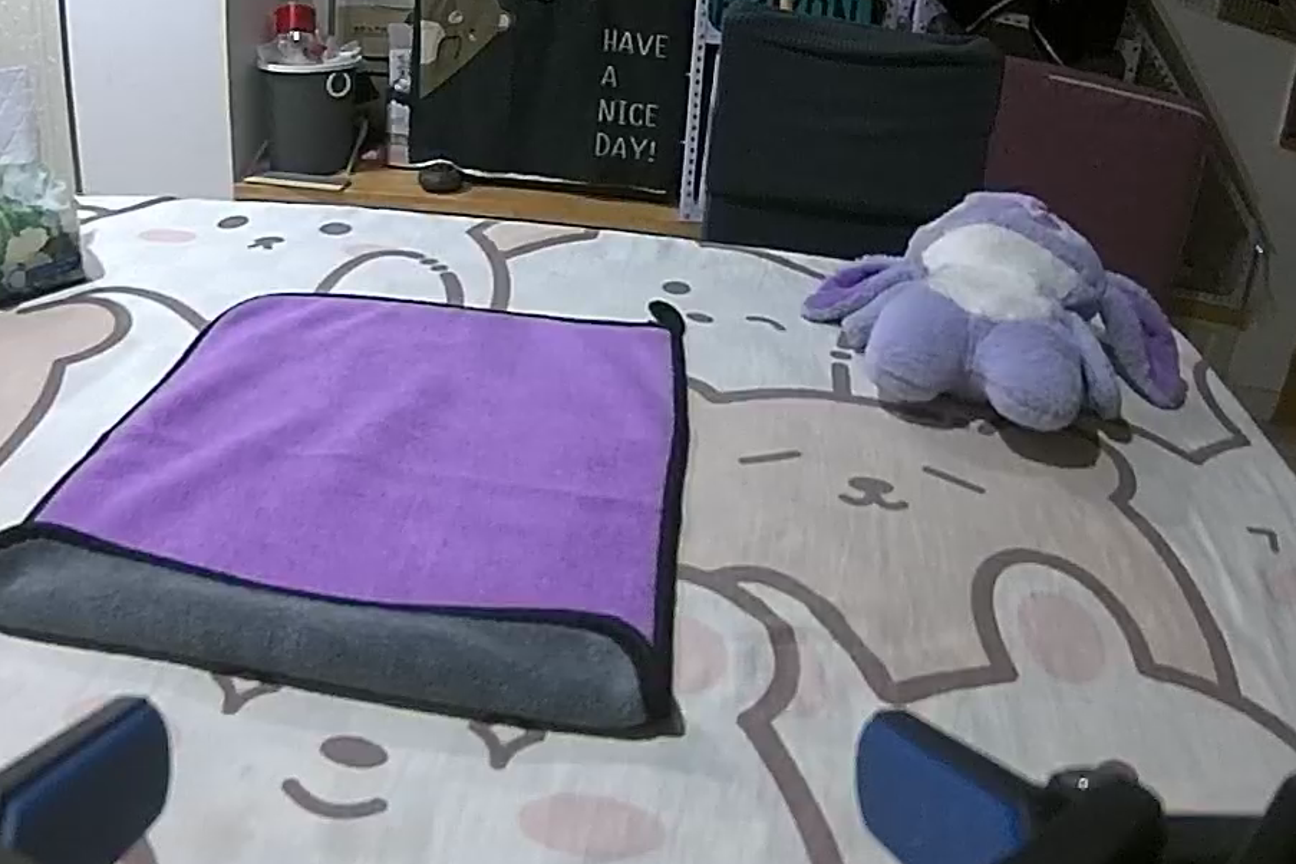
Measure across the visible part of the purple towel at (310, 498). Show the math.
Actual span ≈ 29.6 cm
Opposite edges: (58, 484), (677, 520)
Span in the image = sqrt((677 - 58)^2 + (520 - 484)^2) = 620 px
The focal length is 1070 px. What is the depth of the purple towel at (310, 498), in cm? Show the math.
Distance from the camera = focal length * actual span / span in the image = 1070 * 29.6 / 620 = 51.1 cm
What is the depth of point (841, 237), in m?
1.361
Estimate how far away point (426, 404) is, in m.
0.563
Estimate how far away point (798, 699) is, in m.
0.397
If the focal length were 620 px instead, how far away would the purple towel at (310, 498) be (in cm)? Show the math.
Distance from the camera = focal length * actual span / span in the image = 620 * 29.6 / 620 = 29.6 cm
